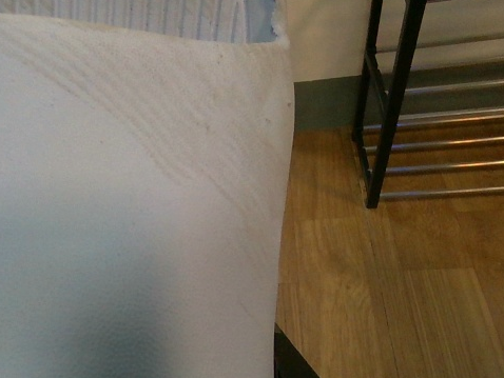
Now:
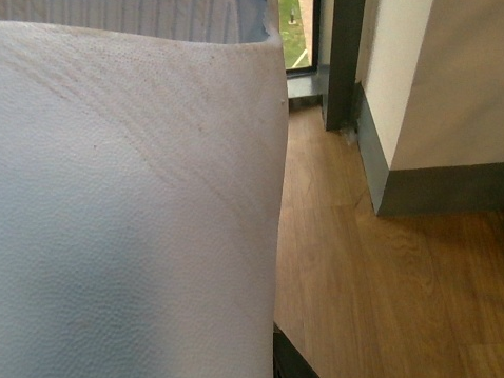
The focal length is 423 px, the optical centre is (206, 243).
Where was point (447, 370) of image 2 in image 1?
[449, 372]
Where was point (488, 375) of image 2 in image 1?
out of view
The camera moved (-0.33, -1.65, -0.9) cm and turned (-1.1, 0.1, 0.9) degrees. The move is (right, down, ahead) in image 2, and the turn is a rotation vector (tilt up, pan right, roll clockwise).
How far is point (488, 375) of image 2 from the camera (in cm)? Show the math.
Same point in image 1: out of view, so can't triangulate
Depth ≈ 55.3 cm
